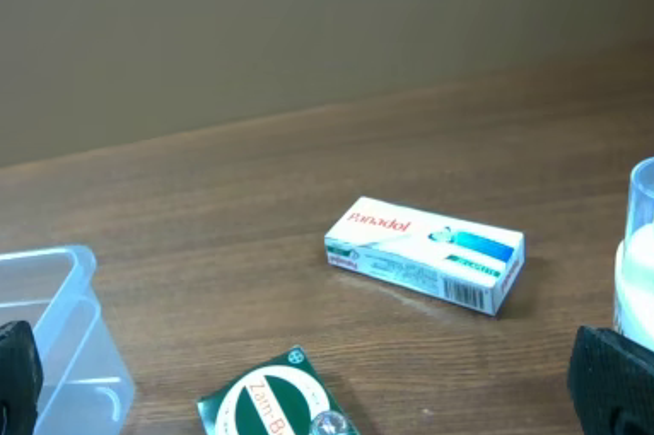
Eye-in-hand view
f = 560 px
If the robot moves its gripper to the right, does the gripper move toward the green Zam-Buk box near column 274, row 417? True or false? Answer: False.
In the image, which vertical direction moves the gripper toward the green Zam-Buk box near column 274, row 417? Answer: Down.
